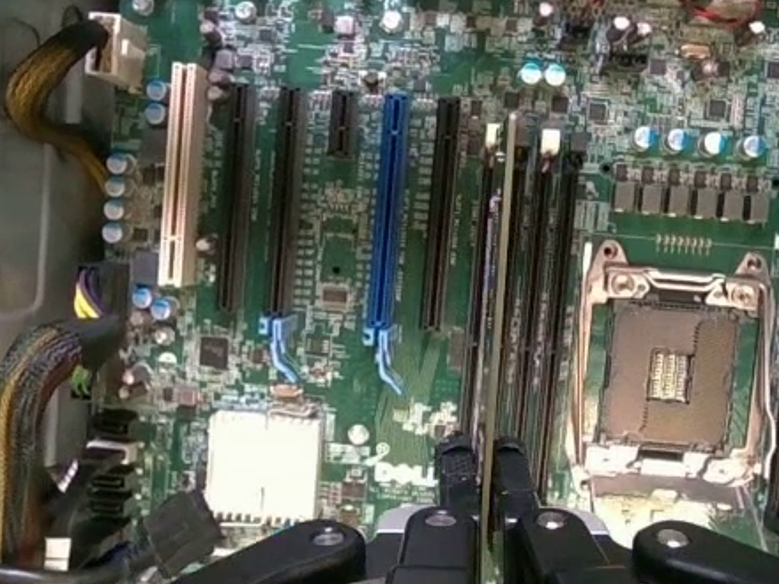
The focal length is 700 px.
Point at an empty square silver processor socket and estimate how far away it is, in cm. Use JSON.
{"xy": [663, 369], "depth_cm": 27.3}
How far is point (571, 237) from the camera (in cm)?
27.0
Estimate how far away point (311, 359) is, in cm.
28.2
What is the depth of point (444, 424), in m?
0.28
